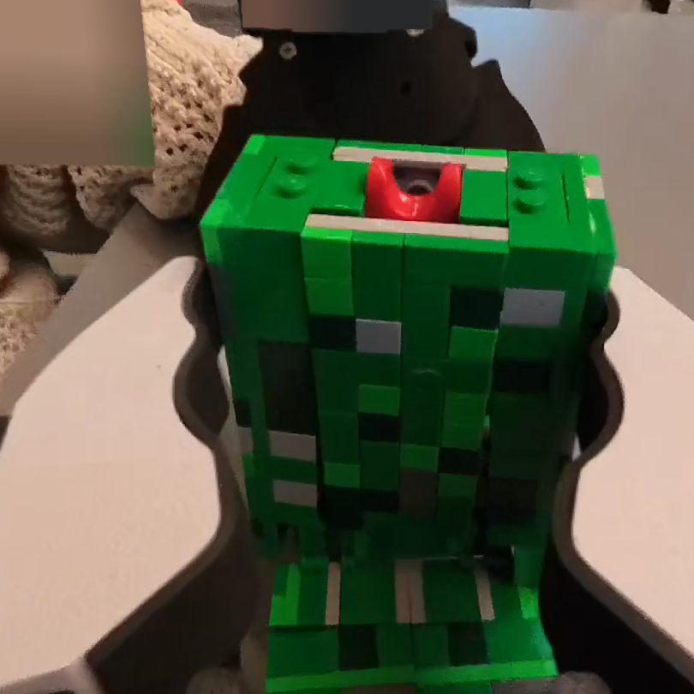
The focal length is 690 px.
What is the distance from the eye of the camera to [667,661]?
6.2cm

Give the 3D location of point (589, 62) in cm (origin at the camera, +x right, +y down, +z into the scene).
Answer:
(20.1, -23.6, 54.0)

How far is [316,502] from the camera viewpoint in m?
0.151

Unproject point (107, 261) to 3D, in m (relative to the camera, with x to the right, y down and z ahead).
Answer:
(-0.117, -0.044, 0.354)

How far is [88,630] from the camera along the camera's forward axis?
0.067 meters

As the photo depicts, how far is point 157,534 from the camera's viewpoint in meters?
0.076

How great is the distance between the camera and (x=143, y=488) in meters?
0.081

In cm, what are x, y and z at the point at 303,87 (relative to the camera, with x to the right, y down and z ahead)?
(-1.2, -8.1, 21.0)

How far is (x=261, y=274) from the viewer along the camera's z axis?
114 millimetres

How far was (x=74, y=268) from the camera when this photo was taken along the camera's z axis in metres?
0.456

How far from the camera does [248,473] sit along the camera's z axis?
0.483 ft

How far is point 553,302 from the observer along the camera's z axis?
0.110 m
